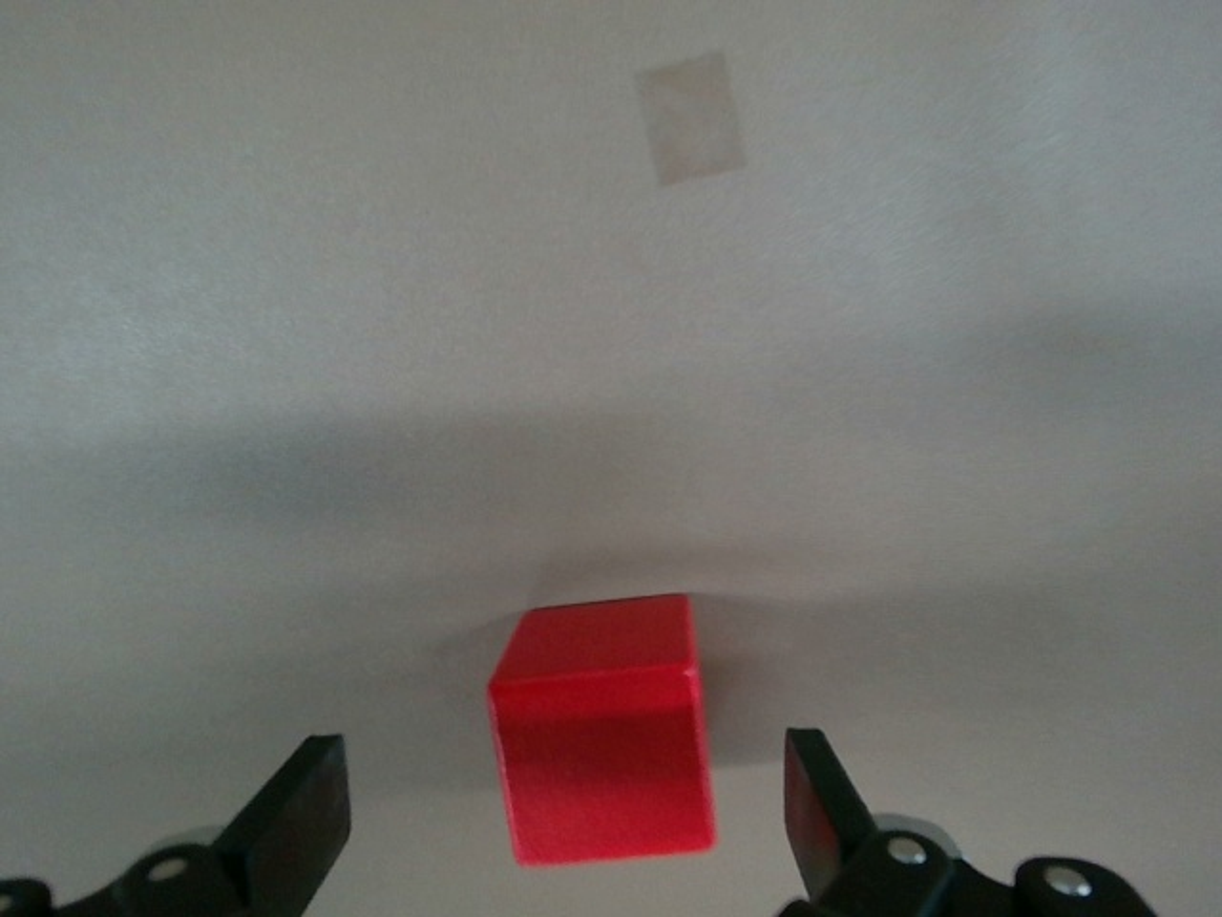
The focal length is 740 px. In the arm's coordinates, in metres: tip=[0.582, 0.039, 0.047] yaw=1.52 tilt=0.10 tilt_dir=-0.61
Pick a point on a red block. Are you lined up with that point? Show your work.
Red block: at (596, 702)
Where the gripper would land: (572, 739)
Gap right in the image ≈ 0.006 m
Gap up in the image ≈ 0.009 m
Image right, in the arm's axes = (cos(yaw), sin(yaw)) = (cos(1.52), sin(1.52)) = (0.051, 0.999)
Image up, in the arm's axes = (-sin(yaw), cos(yaw)) = (-0.999, 0.051)
Move = gap right * image right + gap up * image up = 0.006 * (0.051, 0.999) + 0.009 * (-0.999, 0.051) = (-0.009, 0.006) m
New position = tip + move = (0.582, 0.039) + (-0.009, 0.006) = (0.573, 0.045) m
Length of the move = sqrt((-0.009)^2 + 0.006^2) = 0.011 m
Lined up (within 0.02 m)? 0.011 < 0.02, so yes
